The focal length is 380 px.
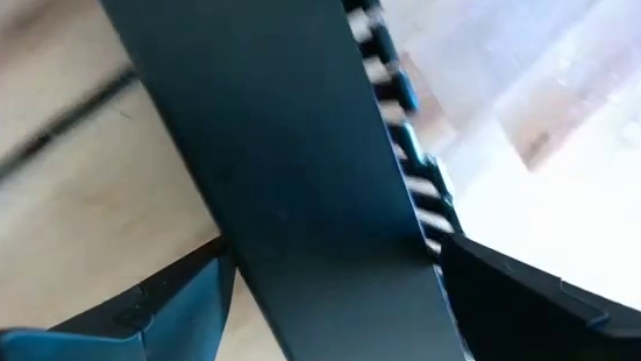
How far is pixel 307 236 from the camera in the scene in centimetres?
9.5

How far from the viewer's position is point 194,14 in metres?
0.079

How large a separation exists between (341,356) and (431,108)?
0.107 meters

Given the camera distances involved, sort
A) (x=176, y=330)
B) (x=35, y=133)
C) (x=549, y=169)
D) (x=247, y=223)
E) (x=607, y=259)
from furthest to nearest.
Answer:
1. (x=607, y=259)
2. (x=549, y=169)
3. (x=35, y=133)
4. (x=247, y=223)
5. (x=176, y=330)

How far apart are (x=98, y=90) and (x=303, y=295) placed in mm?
94

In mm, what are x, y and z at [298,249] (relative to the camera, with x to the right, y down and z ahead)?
(-6, 18, 95)

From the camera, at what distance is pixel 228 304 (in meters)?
0.095

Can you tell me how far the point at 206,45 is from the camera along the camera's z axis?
81mm

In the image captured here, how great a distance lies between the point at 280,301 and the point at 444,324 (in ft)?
0.163

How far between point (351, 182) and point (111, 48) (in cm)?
9.2

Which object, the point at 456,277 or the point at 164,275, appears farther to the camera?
the point at 456,277

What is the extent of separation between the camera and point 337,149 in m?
0.092

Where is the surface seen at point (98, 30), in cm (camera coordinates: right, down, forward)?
(-7.2, -4.8, 11.9)

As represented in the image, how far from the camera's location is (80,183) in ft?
0.406

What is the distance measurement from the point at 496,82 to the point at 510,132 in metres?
0.024

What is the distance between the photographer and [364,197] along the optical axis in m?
0.096

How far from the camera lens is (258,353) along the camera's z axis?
0.153 metres

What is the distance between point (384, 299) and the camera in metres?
0.104

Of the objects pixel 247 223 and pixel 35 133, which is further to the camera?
pixel 35 133

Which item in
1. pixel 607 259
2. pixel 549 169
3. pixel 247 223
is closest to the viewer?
pixel 247 223

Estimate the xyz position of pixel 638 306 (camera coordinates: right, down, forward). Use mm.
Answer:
(187, 74, 226)

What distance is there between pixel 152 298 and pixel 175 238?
0.075 m

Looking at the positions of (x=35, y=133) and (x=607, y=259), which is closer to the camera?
(x=35, y=133)
